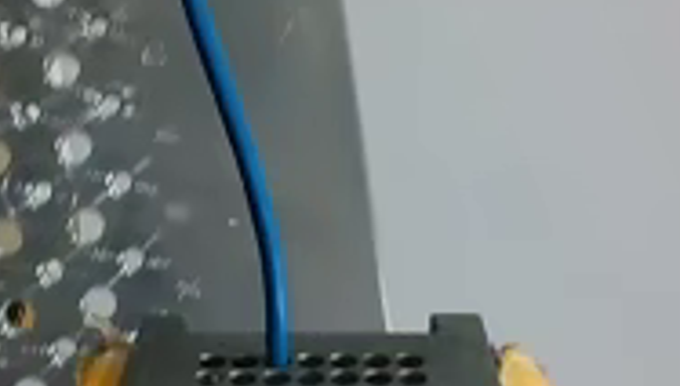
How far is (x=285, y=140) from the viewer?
27.9 centimetres

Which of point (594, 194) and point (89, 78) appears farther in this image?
point (594, 194)

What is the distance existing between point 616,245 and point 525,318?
0.032 meters

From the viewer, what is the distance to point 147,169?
0.273m

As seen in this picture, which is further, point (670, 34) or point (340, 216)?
point (670, 34)

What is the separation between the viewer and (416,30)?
28.9 cm

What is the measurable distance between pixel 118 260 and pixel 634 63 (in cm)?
14.7

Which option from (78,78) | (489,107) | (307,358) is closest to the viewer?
(307,358)

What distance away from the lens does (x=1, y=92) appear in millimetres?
268

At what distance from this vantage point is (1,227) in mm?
266

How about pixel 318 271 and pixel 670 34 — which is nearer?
pixel 318 271

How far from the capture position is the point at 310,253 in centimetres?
27.9

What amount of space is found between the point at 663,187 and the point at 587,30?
4.7 cm

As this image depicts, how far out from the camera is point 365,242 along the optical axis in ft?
0.924

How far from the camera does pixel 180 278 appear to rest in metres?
0.273

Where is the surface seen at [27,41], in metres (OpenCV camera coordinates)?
(-0.077, -0.037, 0.269)

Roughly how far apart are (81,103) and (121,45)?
0.058 ft

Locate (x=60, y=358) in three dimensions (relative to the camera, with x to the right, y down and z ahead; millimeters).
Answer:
(-69, 41, 267)

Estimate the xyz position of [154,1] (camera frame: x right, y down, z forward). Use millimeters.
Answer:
(-47, -48, 275)

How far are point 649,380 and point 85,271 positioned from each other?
0.152m

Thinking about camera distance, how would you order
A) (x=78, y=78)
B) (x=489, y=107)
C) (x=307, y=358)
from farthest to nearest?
(x=489, y=107) > (x=78, y=78) > (x=307, y=358)

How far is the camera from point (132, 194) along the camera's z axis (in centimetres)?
27.2
